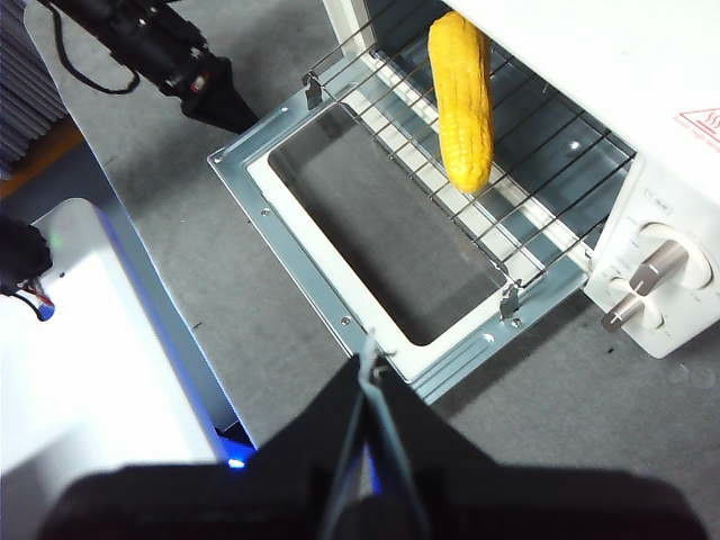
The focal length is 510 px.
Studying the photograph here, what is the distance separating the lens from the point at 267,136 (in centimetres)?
45.0

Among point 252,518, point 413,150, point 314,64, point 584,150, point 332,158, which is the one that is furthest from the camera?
point 314,64

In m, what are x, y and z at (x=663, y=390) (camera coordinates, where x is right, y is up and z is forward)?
(0.199, -0.083, 0.346)

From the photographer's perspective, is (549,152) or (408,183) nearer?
(549,152)

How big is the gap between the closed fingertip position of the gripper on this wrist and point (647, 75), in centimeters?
16.8

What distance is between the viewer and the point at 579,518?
53 mm

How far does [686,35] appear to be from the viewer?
0.677ft

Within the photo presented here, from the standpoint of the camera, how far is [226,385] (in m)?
0.41

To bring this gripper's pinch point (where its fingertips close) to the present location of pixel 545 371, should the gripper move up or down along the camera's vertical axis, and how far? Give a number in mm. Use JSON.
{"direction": "down", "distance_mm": 49}

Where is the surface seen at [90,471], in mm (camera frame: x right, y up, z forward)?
(-226, -166, 414)

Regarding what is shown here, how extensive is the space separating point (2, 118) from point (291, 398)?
1.48 metres

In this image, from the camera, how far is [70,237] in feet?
1.64

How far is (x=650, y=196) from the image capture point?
0.707 feet

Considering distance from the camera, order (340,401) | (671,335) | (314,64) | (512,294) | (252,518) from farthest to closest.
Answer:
1. (314,64)
2. (512,294)
3. (671,335)
4. (340,401)
5. (252,518)

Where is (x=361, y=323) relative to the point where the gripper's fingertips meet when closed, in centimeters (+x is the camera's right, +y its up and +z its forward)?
(-0.5, -1.5, 23.7)

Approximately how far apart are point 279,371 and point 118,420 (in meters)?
0.14

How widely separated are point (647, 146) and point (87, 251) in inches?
18.88

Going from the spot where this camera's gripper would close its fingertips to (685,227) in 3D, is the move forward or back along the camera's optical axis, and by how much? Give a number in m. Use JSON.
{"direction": "forward", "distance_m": 0.076}

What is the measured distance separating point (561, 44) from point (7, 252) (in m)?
0.47

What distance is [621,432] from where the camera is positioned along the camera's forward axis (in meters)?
0.34

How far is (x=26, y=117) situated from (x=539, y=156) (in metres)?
1.56

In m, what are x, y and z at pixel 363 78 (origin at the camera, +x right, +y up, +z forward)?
(-0.004, 0.169, 0.450)

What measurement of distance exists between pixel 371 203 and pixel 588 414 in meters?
0.24

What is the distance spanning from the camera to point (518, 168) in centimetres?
41.3

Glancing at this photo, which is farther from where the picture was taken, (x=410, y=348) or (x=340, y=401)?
(x=410, y=348)

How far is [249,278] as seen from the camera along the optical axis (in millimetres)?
445

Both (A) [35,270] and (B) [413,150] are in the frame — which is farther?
(A) [35,270]
